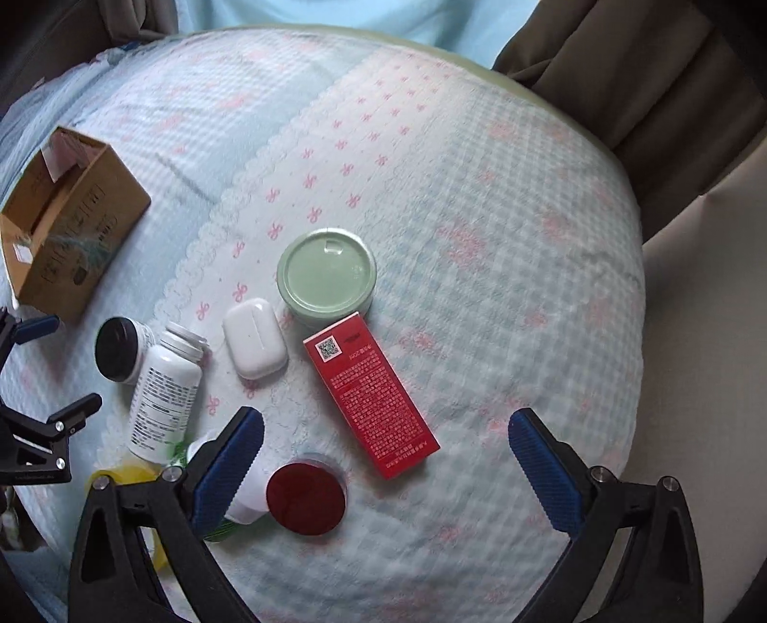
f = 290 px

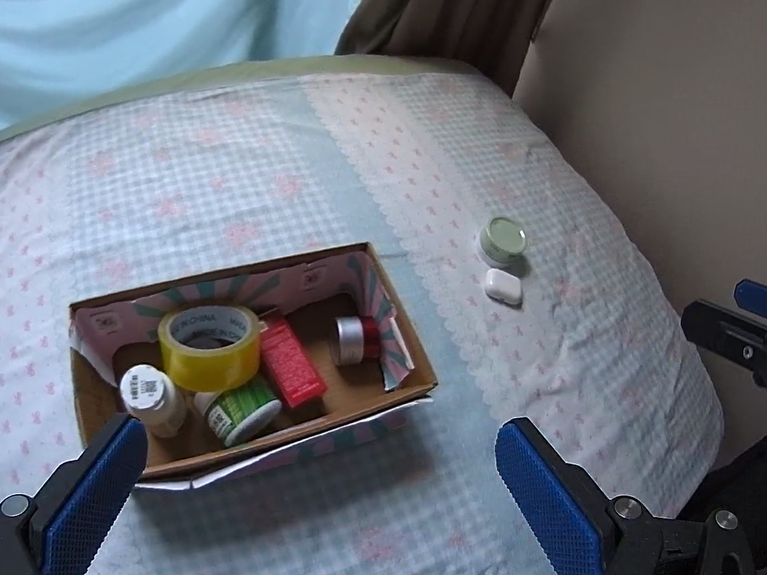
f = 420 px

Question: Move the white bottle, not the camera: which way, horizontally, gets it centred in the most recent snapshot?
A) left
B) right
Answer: B

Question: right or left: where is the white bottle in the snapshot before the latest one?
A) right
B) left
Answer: B

